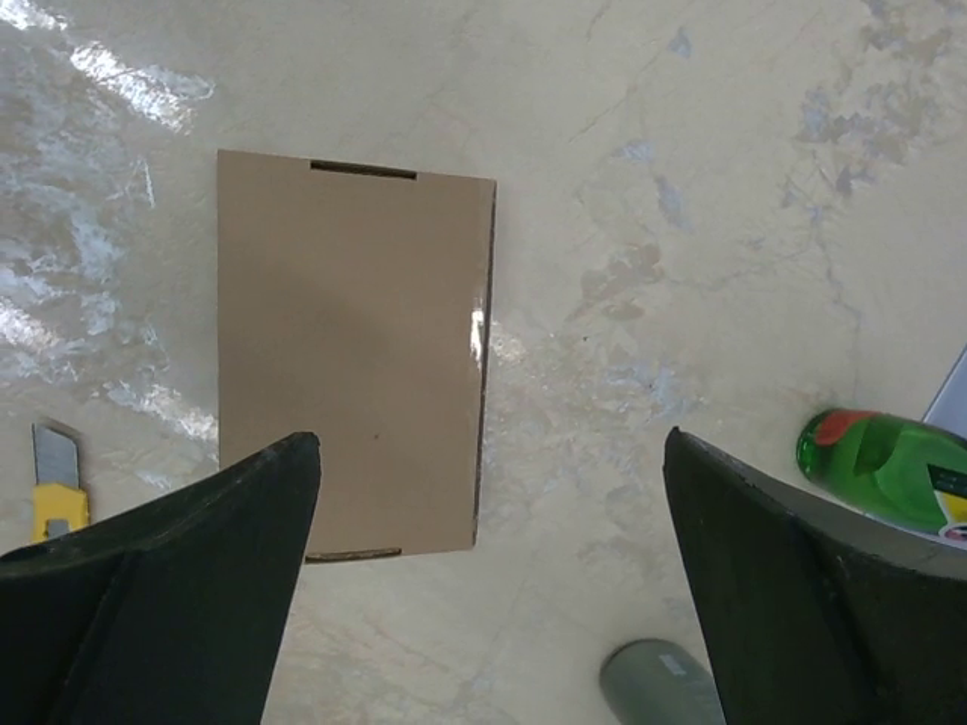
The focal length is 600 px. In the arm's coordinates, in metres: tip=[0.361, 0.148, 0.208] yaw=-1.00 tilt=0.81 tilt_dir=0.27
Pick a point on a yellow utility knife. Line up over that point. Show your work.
Yellow utility knife: pixel (58, 497)
Where the gripper would land: (397, 373)
Error right in the picture ≈ -0.166 m
Error up in the picture ≈ -0.061 m
Picture right, in the arm's axes = (cos(yaw), sin(yaw)) = (cos(-1.00), sin(-1.00)) = (0.540, -0.841)
Picture up, in the arm's axes = (-sin(yaw), cos(yaw)) = (0.841, 0.540)
Move = error right * picture right + error up * picture up = -0.166 * (0.540, -0.841) + (-0.061) * (0.841, 0.540) = (-0.141, 0.107) m
New position = tip + move = (0.361, 0.148) + (-0.141, 0.107) = (0.220, 0.255) m
Distance to move = sqrt((-0.141)^2 + 0.107^2) = 0.177 m
Lined up before the move (within 0.02 m)? 0.177 >= 0.02, so no
